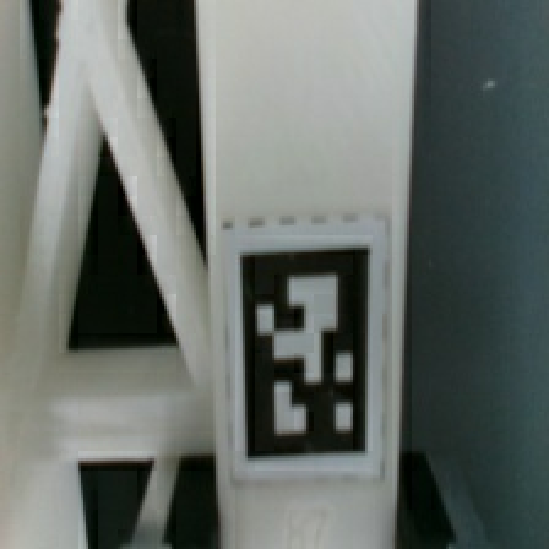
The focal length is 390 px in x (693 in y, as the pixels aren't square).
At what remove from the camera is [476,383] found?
0.318 ft

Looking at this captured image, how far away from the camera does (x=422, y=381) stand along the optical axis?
97 millimetres

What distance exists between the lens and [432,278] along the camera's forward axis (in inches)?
3.67

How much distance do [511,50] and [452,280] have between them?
0.03 m

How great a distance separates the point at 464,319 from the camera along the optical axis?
0.09 m

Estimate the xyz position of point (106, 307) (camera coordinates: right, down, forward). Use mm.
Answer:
(-43, 5, 97)

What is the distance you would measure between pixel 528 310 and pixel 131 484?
0.10 m

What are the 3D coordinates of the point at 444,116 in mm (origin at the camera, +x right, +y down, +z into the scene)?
(37, -19, 87)

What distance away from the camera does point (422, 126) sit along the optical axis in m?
0.09

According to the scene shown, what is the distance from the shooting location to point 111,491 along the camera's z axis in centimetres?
10.4

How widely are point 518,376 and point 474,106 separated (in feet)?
0.13

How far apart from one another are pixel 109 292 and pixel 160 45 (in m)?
0.04

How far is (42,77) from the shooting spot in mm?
79

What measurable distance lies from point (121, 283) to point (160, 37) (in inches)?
1.36

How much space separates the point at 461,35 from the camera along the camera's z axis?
84mm

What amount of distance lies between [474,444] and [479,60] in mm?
54

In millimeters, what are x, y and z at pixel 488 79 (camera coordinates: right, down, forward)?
(46, -23, 85)

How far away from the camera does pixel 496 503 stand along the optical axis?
0.10 m
